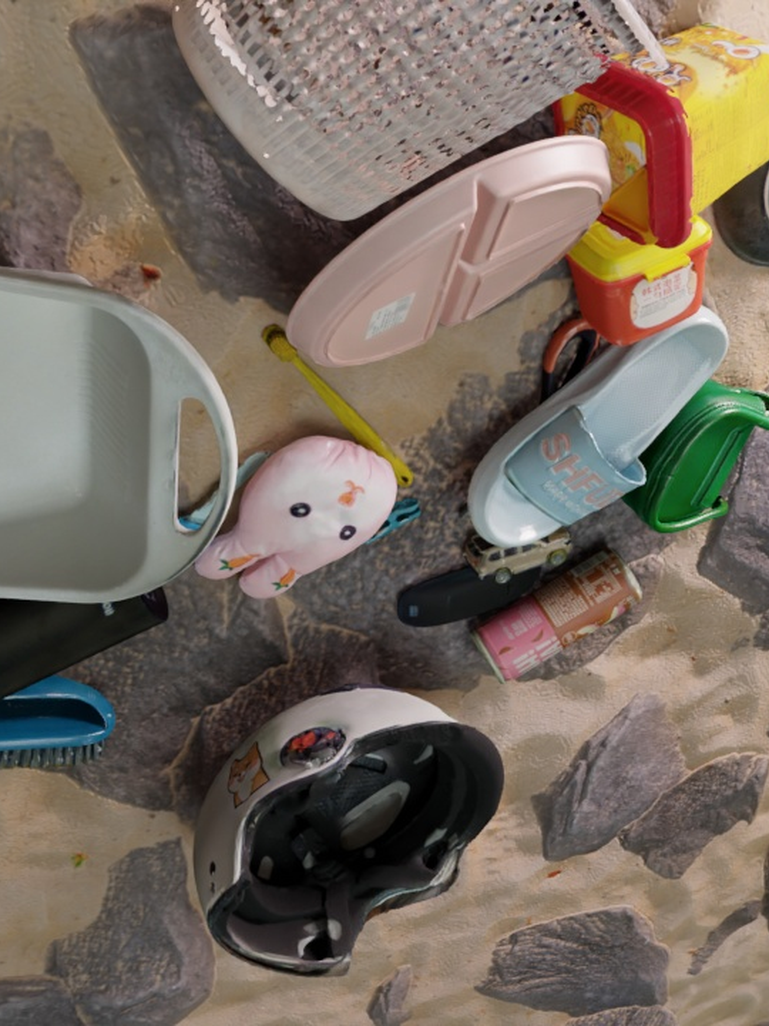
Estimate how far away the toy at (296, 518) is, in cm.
97.4
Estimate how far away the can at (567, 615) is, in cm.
114.9
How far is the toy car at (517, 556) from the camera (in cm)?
108.8
